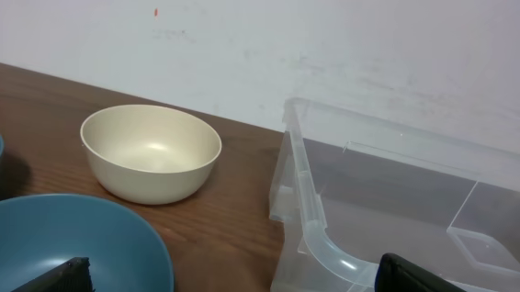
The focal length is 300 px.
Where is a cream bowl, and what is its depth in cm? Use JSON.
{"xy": [153, 147], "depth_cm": 43.9}
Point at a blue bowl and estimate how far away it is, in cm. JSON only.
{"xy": [6, 241], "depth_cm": 24.2}
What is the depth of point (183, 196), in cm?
35.5
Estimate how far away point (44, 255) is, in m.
0.259
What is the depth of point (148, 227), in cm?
25.4
